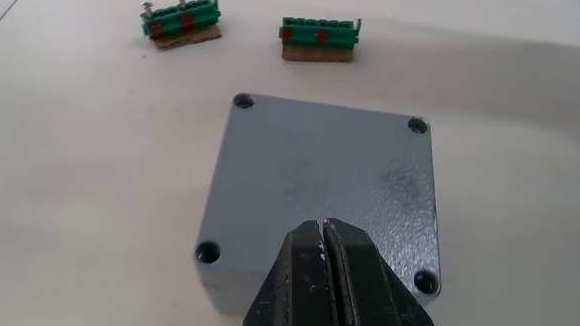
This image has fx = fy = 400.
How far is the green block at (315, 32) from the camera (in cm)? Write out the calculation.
Physical span ≈ 4.8 cm
Edges: (279, 31), (358, 34)
Span in pixels = √((358 - 279)² + (34 - 31)²) = 79 px
Distance from the camera = focal length × physical span / span in pixels = 400 × 4.8 / 79 = 24.3 cm
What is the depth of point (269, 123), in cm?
14.6
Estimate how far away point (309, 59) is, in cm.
24.1
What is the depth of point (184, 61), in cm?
23.3
